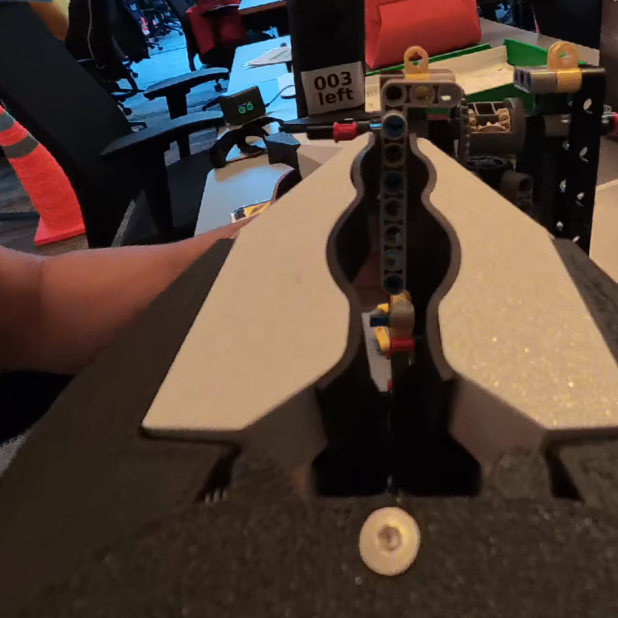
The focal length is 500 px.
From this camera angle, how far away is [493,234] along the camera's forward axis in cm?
9.1

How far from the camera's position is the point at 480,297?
81 millimetres

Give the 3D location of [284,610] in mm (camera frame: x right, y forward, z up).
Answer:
(-1, 53, -26)

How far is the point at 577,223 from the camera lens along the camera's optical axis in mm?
144

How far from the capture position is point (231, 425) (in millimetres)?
72

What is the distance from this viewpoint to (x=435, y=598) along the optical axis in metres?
0.05

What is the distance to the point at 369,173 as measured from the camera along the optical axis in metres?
0.12

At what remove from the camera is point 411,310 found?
5.48 inches

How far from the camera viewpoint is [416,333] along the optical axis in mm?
149

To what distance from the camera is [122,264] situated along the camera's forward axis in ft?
1.51
